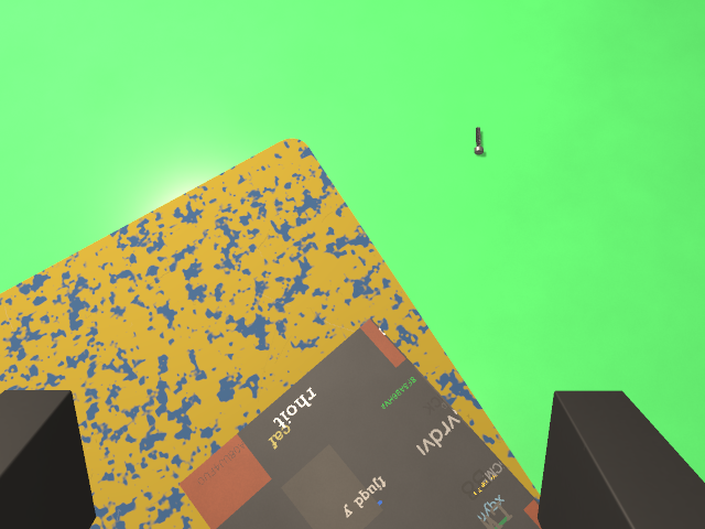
how much sideways and how much vertical for the gripper to target the point at 51,77
Report lengths in millimetres. 204 left, 35 up
In tool terms, how much left/right and up/down until the tool tip points at the point at 72,128 in millimetres? 182 left, 4 up
how far is the bolt at 478,142 away from the gripper tips
Report lengths in millimetres. Just the number. 315
how far ahead along the gripper direction is the point at 646,289
Report lengths in millimetres. Just the number. 244
The point at 51,77: how far in front of the fingers, along the direction the hand points in millimetres? Just the number. 354
